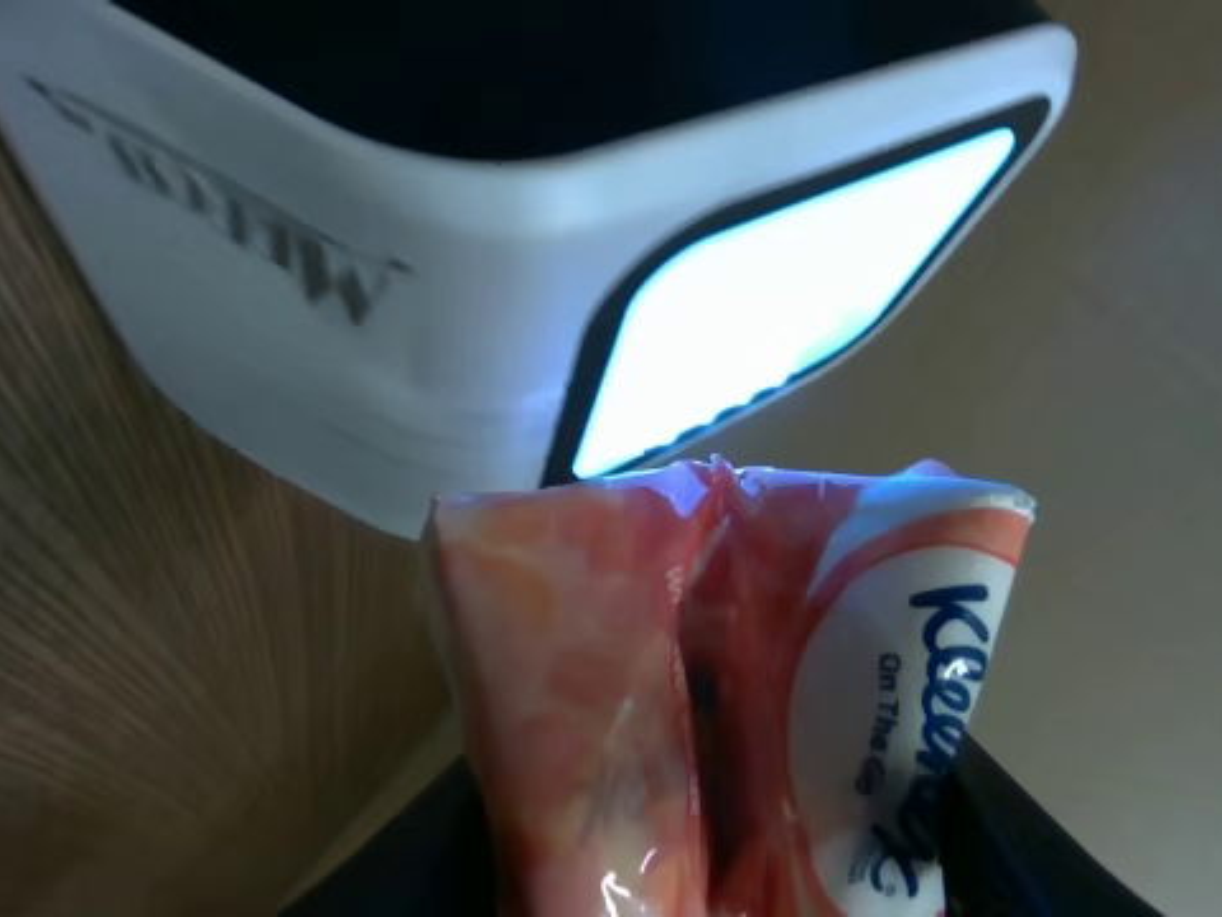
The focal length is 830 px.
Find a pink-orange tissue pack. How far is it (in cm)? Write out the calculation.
Pixel: (721, 622)
Endpoints: (456, 687), (978, 687)
Size in the image = 978 - 456 = 522 px
True size ≈ 4.7 cm
Depth = focal length × true size / size in the image = 830 × 4.7 / 522 = 7.5 cm
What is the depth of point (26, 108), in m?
0.079
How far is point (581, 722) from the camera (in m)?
0.071
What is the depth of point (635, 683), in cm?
7.3
